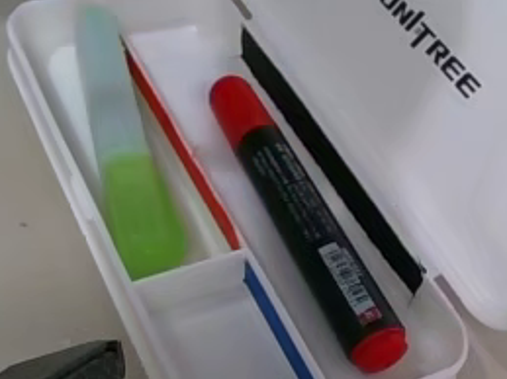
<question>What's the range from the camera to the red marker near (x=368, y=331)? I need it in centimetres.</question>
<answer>21.8</answer>
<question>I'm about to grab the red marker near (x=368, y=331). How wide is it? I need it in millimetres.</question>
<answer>17</answer>
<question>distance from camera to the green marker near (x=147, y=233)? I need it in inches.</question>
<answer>9.0</answer>
